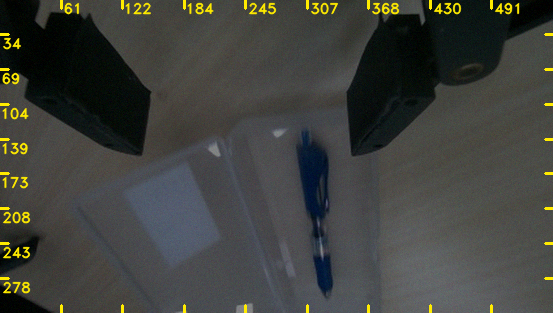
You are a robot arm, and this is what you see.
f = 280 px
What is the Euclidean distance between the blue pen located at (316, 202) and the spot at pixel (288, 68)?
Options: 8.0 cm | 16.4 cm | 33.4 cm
8.0 cm
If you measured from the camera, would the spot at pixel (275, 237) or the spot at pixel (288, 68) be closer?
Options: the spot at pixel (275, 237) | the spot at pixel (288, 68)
the spot at pixel (288, 68)
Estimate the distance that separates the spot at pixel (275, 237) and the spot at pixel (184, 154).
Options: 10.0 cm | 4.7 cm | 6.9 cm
10.0 cm
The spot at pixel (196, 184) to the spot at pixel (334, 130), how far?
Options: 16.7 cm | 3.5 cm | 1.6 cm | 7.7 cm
7.7 cm
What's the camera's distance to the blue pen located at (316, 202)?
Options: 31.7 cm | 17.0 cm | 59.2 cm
17.0 cm
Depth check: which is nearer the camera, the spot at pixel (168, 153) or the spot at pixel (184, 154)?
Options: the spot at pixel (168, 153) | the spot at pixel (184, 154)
the spot at pixel (184, 154)
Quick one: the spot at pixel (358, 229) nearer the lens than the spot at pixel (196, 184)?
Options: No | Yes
No
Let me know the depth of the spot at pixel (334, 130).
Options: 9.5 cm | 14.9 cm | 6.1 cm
14.9 cm
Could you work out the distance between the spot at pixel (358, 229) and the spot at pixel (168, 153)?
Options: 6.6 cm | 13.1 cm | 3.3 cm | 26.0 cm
13.1 cm
